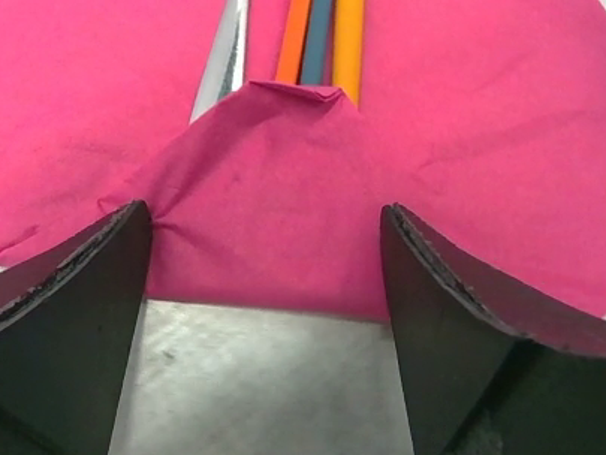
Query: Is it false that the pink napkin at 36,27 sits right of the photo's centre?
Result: Yes
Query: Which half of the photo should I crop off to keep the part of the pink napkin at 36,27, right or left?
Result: Right
